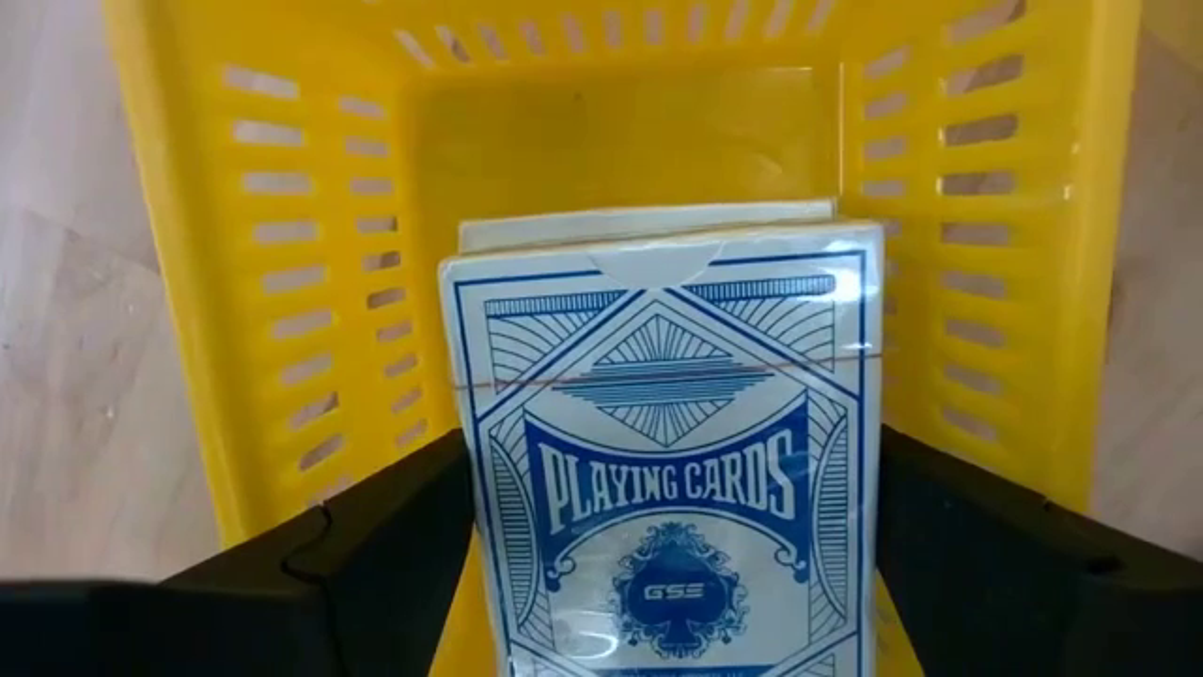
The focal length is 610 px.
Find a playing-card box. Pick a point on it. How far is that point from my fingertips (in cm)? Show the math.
Where the fingertips would meet: at (663, 450), depth ≈ 11.0 cm
Playing-card box: at (670, 469), depth ≈ 9.0 cm
Ahead = object depth − fingertip depth = 9.0 − 11.0 = -2.0 cm
Right of the fingertips ≈ -0.1 cm
Down from the fingertips ≈ -0.1 cm
Straight-line distance = √(ahead² + right² + down²) = √((-2.0)² + (-0.1)² + (-0.1)²) = 2.0 cm
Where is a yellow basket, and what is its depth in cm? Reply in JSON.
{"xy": [282, 283], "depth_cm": 9.1}
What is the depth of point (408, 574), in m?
0.077
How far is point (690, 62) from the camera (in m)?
0.114
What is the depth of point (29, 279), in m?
0.136
